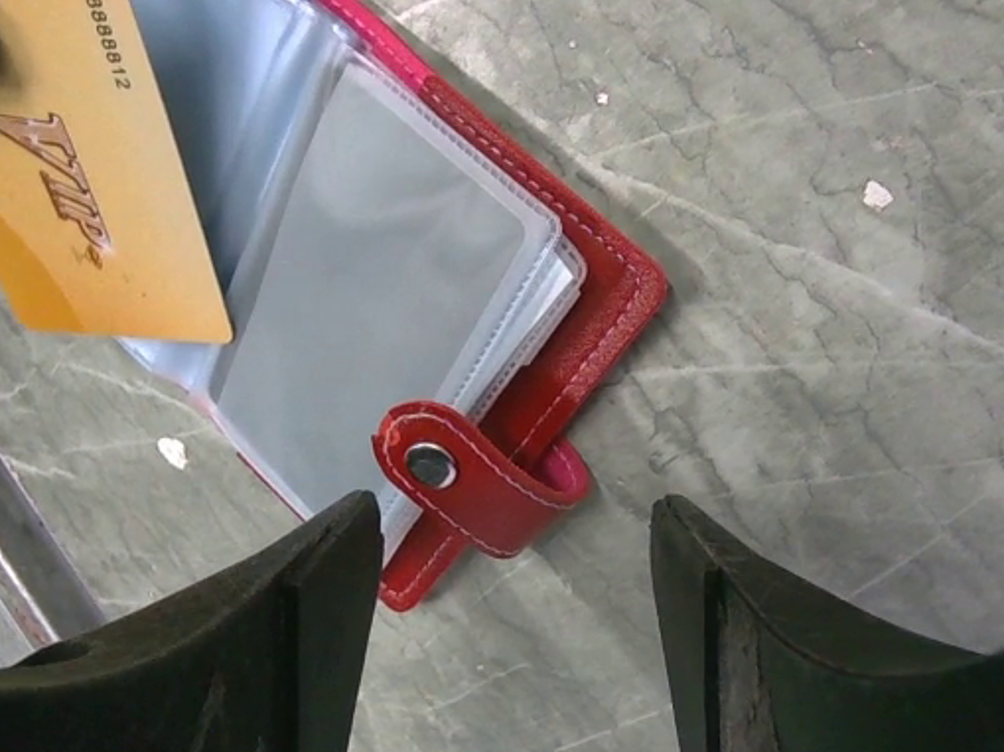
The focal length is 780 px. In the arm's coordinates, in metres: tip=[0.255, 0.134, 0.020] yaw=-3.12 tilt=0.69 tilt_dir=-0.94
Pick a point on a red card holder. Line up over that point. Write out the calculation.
Red card holder: pixel (515, 476)
Going straight down, the gripper lands at: (529, 500)
Error right in the picture ≈ 0.003 m
Error up in the picture ≈ 0.010 m
Picture right, in the arm's axes = (cos(yaw), sin(yaw)) = (cos(-3.12), sin(-3.12)) = (-1.000, -0.022)
Picture up, in the arm's axes = (-sin(yaw), cos(yaw)) = (0.022, -1.000)
Move = error right * picture right + error up * picture up = 0.003 * (-1.000, -0.022) + 0.010 * (0.022, -1.000) = (-0.003, -0.010) m
Goal = tip + move = (0.255, 0.134) + (-0.003, -0.010) = (0.252, 0.124) m
Distance to move = sqrt((-0.003)^2 + (-0.010)^2) = 0.010 m
Lined up to begin with (within 0.02 m)? 0.010 < 0.02, so yes
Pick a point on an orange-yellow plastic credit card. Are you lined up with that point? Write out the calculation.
Orange-yellow plastic credit card: pixel (60, 166)
Going straight down, the gripper lands at: (529, 500)
Error right in the picture ≈ -0.092 m
Error up in the picture ≈ 0.061 m
Picture right, in the arm's axes = (cos(yaw), sin(yaw)) = (cos(-3.12), sin(-3.12)) = (-1.000, -0.022)
Picture up, in the arm's axes = (-sin(yaw), cos(yaw)) = (0.022, -1.000)
Move = error right * picture right + error up * picture up = -0.092 * (-1.000, -0.022) + 0.061 * (0.022, -1.000) = (0.093, -0.059) m
Goal = tip + move = (0.255, 0.134) + (0.093, -0.059) = (0.348, 0.075) m
Distance to move = sqrt(0.093^2 + (-0.059)^2) = 0.110 m
Lined up (within 0.02 m)? 0.110 >= 0.02, so no
